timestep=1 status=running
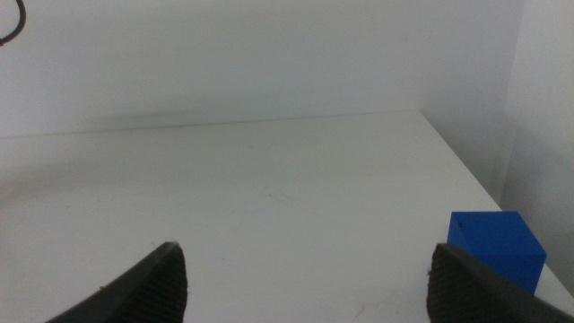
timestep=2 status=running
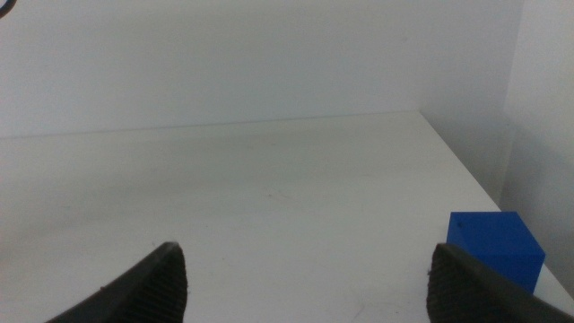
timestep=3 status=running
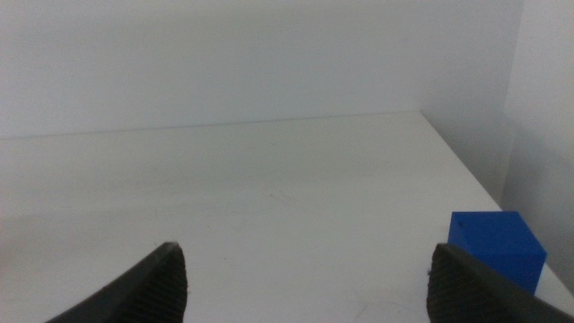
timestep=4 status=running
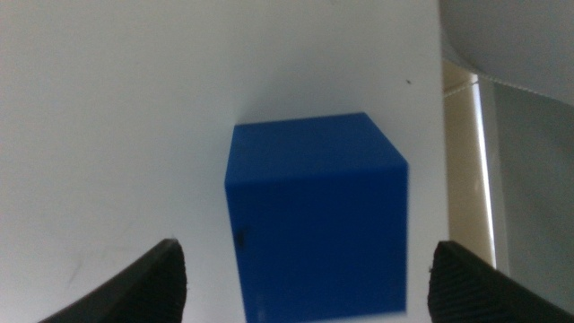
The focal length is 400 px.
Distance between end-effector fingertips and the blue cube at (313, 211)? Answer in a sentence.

I'd put it at 0.020 m.

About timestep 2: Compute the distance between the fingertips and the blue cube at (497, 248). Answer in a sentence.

It's 0.217 m.

